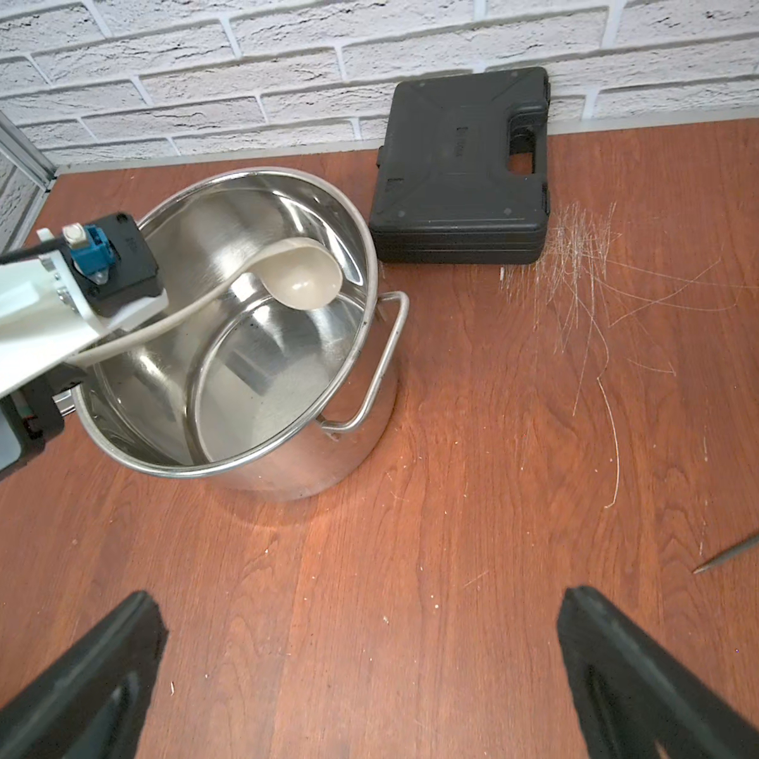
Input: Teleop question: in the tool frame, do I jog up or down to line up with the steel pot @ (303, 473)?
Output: For pointing at the steel pot @ (303, 473), the required vertical shift in the gripper frame is down.
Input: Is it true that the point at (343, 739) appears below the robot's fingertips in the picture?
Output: Yes.
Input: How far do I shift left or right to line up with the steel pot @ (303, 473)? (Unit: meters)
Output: Roughly 0.052 m to the left for the steel pot @ (303, 473).
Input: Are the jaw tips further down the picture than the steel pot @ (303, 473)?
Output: Yes.
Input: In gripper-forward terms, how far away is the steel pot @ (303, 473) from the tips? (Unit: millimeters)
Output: That'd be 217 mm.
